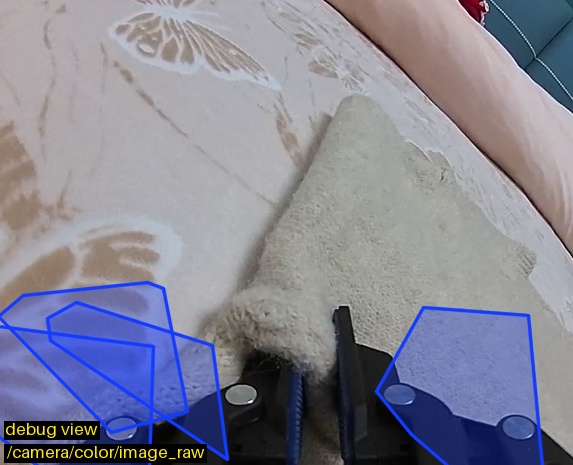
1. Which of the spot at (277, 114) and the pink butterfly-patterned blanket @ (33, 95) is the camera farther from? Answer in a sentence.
Depth comparison of the spot at (277, 114) and the pink butterfly-patterned blanket @ (33, 95): the farther is the spot at (277, 114).
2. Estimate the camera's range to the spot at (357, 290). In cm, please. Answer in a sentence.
From where the picture was taken, the spot at (357, 290) is about 14.8 centimeters away.
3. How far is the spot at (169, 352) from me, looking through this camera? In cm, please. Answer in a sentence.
The z-distance from the camera to the spot at (169, 352) is 8.8 centimeters.
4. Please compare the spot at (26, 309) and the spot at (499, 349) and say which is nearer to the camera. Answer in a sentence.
Between the spot at (26, 309) and the spot at (499, 349), the one more in the foreground is the spot at (26, 309).
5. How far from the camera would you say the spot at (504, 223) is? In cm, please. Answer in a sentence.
The camera depth at the spot at (504, 223) is 39.1 centimeters.
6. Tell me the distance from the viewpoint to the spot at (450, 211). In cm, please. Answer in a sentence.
Looking through the camera, the spot at (450, 211) is about 27.4 centimeters away.
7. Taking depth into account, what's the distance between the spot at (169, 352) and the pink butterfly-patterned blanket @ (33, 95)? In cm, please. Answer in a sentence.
Taking depth into account, the spot at (169, 352) and the pink butterfly-patterned blanket @ (33, 95) are 9.0 centimeters apart.
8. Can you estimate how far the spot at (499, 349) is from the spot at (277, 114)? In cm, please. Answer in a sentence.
A straight line from the spot at (277, 114) to the spot at (499, 349) would be 18.8 centimeters long.
